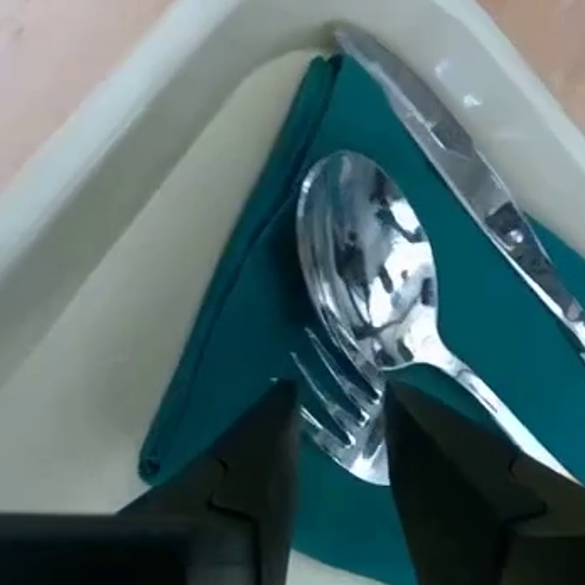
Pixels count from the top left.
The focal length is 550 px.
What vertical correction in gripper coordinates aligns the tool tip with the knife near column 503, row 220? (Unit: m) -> The TCP, moving up or down in the end effector's frame to center on the knife near column 503, row 220, needs to go 0.023 m up.
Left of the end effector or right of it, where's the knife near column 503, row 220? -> With respect to the fingers, the knife near column 503, row 220 is located on the right.
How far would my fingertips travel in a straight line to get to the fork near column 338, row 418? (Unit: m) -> The gap between the jaw tips and the fork near column 338, row 418 is about 0.035 m.
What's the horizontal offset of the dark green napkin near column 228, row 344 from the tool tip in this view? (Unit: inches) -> To line the gripper up with the dark green napkin near column 228, row 344, it needs to move 0.8 in to the left.
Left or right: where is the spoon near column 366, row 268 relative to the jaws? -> The spoon near column 366, row 268 is positioned to the gripper's right.
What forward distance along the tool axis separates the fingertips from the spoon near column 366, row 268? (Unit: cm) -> The axial distance from the jaws to the spoon near column 366, row 268 is 3.9 cm.
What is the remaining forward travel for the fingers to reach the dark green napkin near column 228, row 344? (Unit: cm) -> Along the gripper's pointing direction, the dark green napkin near column 228, row 344 lies ahead of the fingertips by 2.5 cm.
